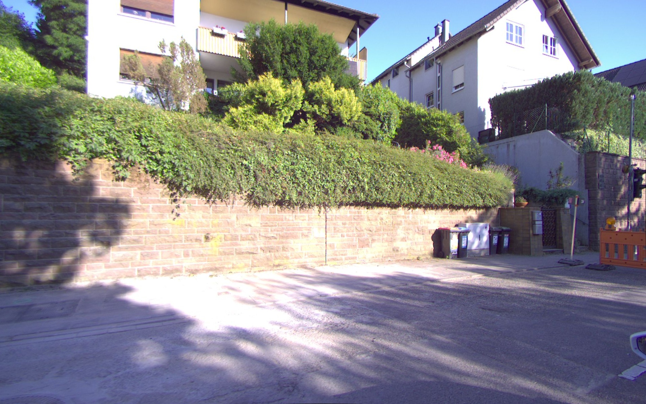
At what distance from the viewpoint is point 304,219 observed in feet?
27.5

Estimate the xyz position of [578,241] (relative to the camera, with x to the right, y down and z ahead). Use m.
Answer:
(10.44, 1.48, 13.65)

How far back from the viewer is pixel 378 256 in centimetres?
954

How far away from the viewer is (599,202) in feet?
44.4

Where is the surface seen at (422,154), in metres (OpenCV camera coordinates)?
(3.27, -1.60, 11.14)

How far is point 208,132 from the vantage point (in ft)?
25.0

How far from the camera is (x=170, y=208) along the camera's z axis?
6838 mm

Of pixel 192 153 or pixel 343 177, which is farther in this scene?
pixel 343 177

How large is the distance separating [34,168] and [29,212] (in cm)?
73

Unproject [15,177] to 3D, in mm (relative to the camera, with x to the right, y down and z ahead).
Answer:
(-5276, -437, 5638)

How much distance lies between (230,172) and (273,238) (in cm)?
181

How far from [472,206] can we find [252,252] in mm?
7975

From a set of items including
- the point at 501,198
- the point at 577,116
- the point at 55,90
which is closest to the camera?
the point at 55,90

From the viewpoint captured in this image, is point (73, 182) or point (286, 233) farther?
point (286, 233)

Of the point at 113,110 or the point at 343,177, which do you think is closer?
the point at 113,110

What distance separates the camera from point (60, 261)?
19.5 ft

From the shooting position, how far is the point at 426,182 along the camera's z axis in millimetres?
10026

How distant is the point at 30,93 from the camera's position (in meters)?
6.10

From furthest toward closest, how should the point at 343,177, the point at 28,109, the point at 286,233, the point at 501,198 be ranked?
the point at 501,198 > the point at 343,177 > the point at 286,233 > the point at 28,109

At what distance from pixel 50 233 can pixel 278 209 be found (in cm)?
435

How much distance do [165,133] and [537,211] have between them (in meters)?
11.9

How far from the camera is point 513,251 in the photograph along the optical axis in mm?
11285

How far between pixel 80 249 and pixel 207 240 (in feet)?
7.29
